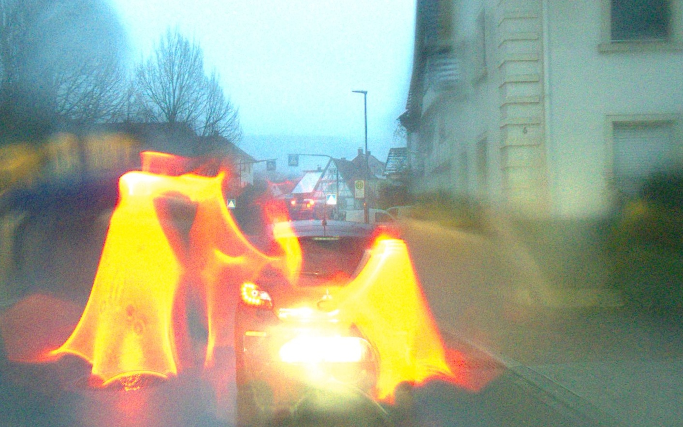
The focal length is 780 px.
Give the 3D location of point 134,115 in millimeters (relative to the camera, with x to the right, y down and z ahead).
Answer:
(-9101, -4079, 33945)

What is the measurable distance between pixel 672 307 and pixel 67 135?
2060cm

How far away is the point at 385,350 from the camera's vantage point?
20.7 feet

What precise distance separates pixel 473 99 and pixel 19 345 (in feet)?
40.5

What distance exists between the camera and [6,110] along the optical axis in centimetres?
2520

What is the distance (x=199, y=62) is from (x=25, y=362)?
38.9 meters

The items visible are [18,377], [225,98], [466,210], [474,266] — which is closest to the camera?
[18,377]

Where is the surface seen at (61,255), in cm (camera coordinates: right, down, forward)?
(-527, 75, 1450)

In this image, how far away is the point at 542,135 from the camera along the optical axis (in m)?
14.7

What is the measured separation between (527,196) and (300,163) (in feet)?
154

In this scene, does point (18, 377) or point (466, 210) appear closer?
point (18, 377)

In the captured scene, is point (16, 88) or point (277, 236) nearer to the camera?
point (277, 236)

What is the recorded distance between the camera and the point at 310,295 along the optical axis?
20.9 ft

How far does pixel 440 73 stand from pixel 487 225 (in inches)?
307

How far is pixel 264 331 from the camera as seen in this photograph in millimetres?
6327

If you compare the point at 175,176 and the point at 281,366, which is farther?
the point at 175,176

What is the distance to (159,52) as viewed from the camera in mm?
43549

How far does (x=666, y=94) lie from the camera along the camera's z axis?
14679 millimetres

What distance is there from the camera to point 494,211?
16411mm

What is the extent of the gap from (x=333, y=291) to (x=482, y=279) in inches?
379

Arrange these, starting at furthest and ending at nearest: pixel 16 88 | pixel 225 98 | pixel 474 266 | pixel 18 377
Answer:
pixel 225 98 → pixel 16 88 → pixel 474 266 → pixel 18 377

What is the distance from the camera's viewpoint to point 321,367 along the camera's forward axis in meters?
6.25

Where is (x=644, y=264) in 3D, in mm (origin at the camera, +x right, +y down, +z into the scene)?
(5437, 877, 14248)
